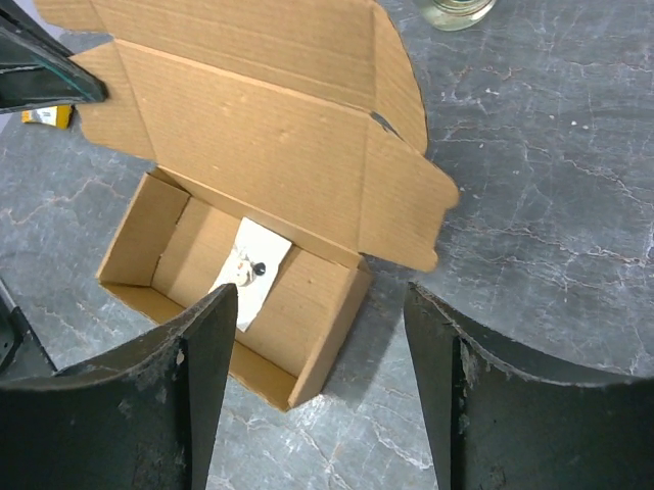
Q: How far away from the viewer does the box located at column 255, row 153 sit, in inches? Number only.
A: 8.4
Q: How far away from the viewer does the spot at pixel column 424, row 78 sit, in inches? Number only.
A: 12.0
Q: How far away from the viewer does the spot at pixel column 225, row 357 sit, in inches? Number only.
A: 5.1
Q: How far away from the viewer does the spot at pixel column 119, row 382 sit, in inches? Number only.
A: 2.6
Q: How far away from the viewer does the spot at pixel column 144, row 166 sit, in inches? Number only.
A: 17.0
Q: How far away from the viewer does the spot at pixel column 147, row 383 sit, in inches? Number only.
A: 2.9
